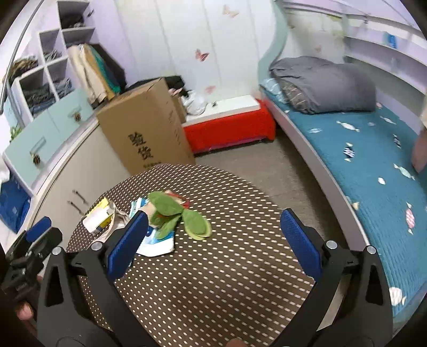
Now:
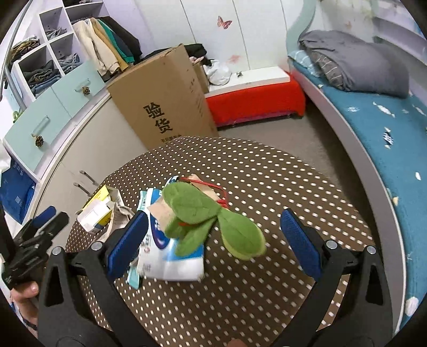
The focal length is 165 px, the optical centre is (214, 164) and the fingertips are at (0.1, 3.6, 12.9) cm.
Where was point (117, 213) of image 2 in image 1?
[117, 216]
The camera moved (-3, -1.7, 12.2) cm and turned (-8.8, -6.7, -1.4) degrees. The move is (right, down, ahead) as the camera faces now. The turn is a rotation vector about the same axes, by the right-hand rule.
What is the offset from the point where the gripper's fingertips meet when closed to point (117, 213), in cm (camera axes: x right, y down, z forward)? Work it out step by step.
Same point in image 1: (117, 216)
Lens distortion: too large to triangulate
Depth ≈ 19.4 cm
Right of the camera ≈ -13.6 cm
Down from the camera ≈ 6.8 cm
Offset = (right, down, depth) − fingertips = (-13.6, 6.8, 19.4) − (0.1, 3.6, 12.9) = (-13.7, 3.2, 6.5) cm
Would the fingertips close on that exact spot? no
